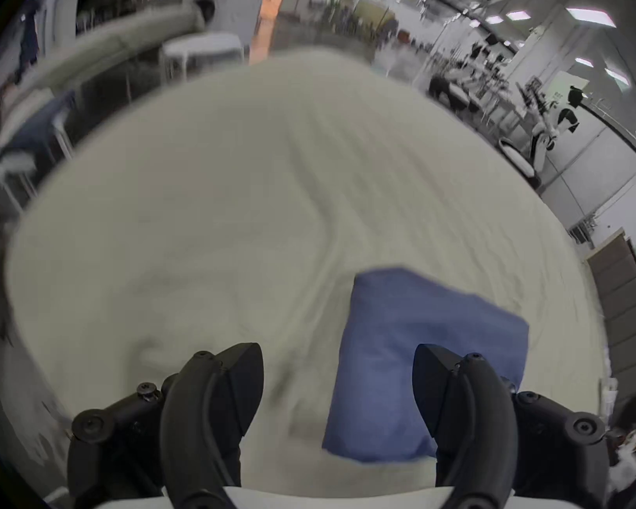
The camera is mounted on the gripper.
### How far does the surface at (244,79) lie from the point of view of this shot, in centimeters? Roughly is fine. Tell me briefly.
Close to 35cm.

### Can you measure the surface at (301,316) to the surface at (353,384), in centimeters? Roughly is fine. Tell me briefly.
About 7cm.

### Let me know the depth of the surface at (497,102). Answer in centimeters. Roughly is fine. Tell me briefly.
Maybe 241cm.

